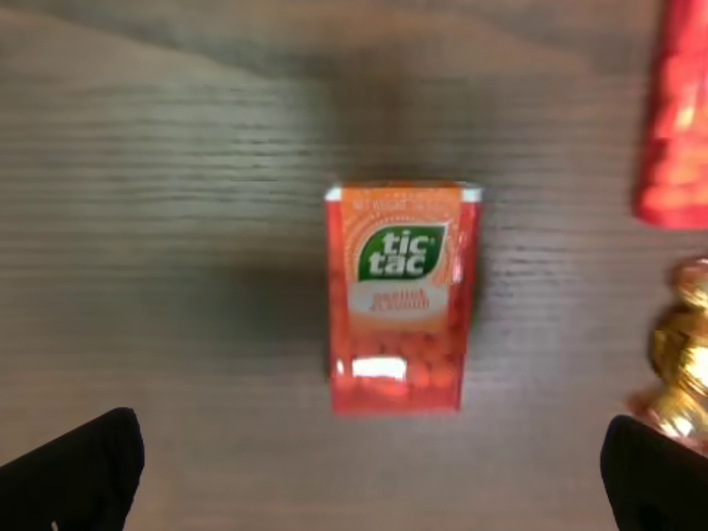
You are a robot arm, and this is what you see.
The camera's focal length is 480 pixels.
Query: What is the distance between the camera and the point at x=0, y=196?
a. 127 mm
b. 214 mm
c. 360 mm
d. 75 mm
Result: a
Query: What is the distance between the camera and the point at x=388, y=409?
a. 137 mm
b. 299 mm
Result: a
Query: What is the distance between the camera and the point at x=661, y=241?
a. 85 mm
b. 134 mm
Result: b
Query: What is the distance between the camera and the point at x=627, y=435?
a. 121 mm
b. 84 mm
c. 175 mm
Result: b
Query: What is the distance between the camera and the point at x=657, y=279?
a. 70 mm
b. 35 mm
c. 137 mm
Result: c
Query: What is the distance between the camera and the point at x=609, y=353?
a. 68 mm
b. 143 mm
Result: b
